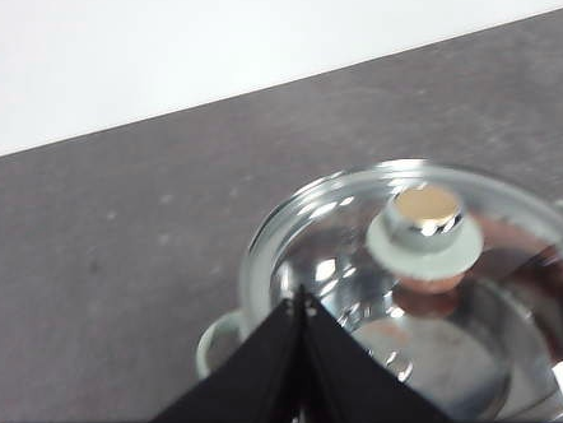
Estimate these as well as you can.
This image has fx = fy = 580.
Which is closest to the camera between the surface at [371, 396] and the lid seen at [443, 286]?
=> The surface at [371, 396]
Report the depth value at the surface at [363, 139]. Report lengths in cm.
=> 72.8 centimeters
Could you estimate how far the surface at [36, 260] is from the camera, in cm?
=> 62.5 centimeters
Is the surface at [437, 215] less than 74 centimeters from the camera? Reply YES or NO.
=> YES
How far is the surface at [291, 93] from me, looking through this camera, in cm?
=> 83.3 centimeters
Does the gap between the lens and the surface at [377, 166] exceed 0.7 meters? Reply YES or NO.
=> NO
